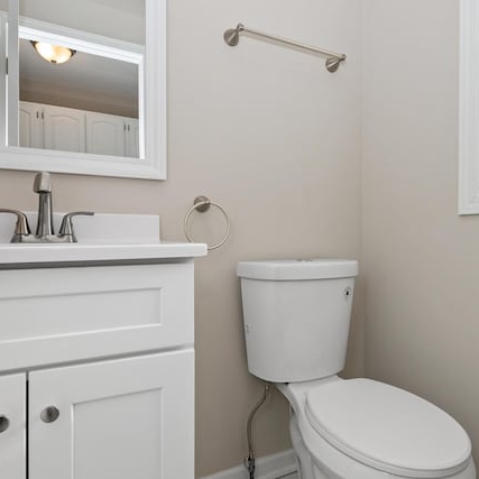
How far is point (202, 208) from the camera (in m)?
1.289
